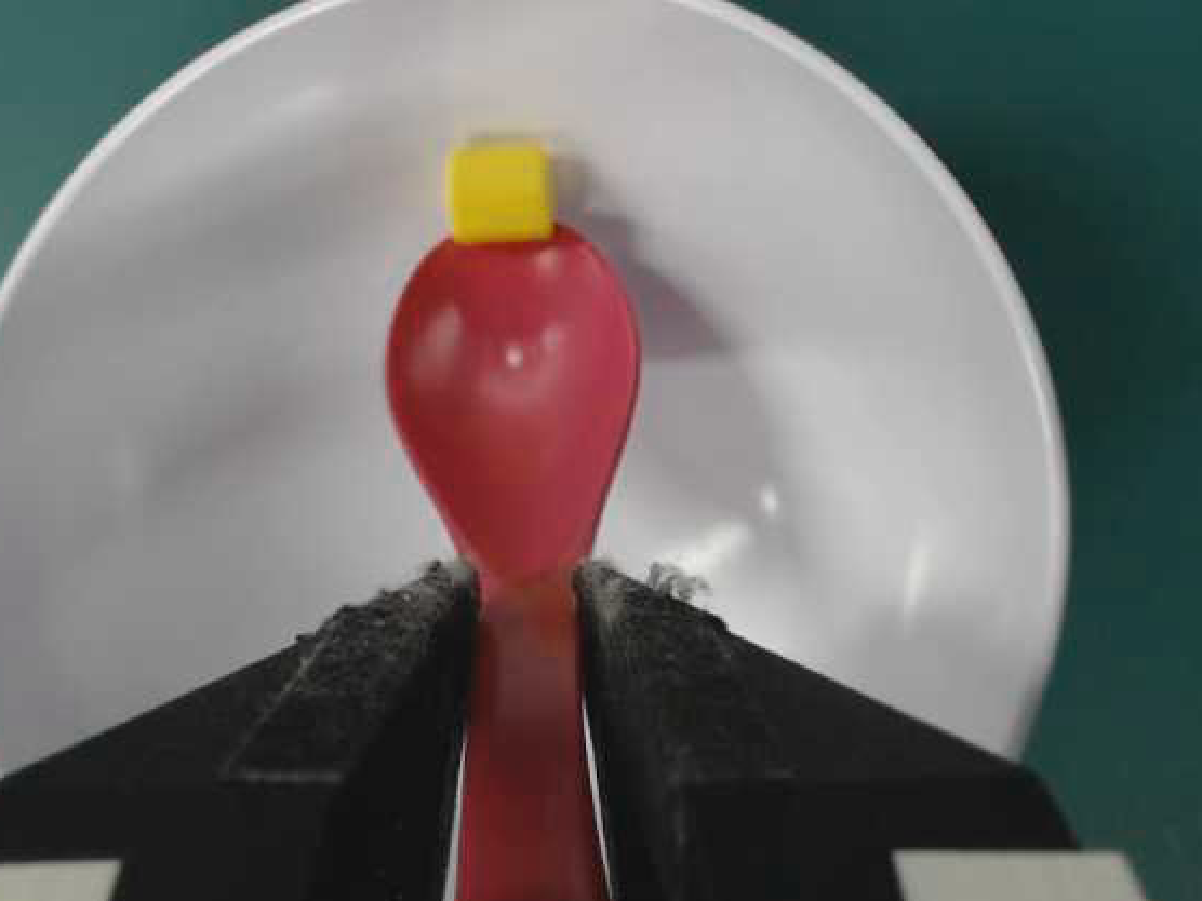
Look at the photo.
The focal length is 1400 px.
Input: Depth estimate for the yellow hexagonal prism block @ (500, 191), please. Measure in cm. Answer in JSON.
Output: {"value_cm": 20.0}
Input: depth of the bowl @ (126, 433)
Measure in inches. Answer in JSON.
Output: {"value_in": 8.6}
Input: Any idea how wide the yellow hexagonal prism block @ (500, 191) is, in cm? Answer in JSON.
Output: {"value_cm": 1.5}
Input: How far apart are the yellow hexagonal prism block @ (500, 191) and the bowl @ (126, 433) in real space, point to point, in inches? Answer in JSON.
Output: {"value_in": 2.7}
